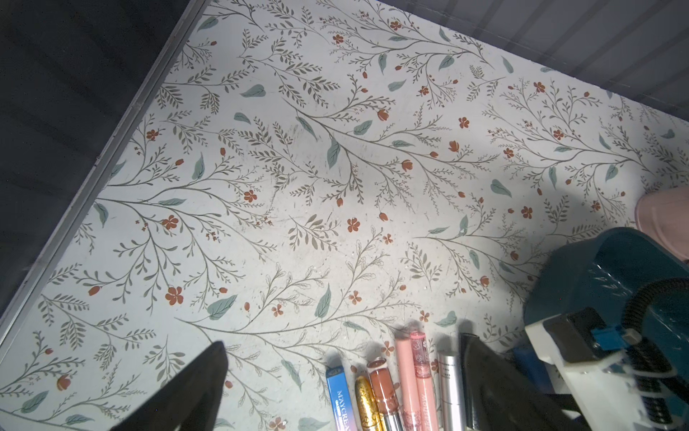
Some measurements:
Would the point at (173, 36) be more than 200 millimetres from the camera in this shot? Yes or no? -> Yes
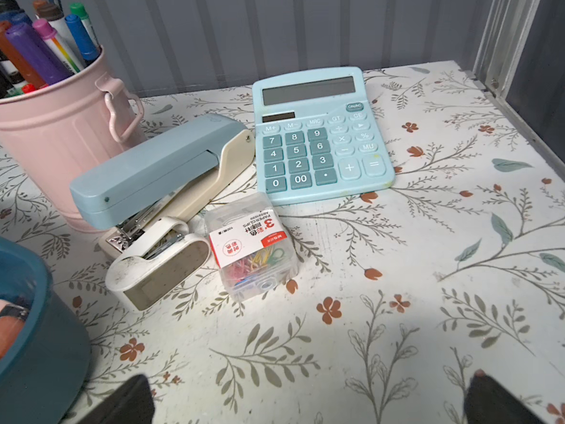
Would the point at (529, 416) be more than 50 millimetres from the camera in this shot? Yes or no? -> Yes
